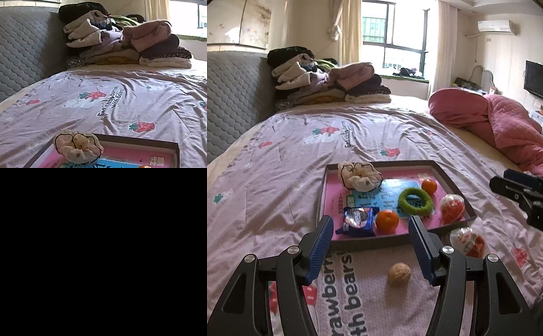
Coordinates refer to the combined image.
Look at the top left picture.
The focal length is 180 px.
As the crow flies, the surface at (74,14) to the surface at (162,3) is 1.5 m.
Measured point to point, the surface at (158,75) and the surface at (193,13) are 2.8 m apart.
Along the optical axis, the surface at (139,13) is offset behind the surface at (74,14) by 1.1 m.
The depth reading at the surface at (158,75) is 0.9 m.
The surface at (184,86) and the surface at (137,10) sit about 2.2 m from each other.
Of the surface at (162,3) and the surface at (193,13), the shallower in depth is the surface at (162,3).
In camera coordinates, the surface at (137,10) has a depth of 2.6 m.
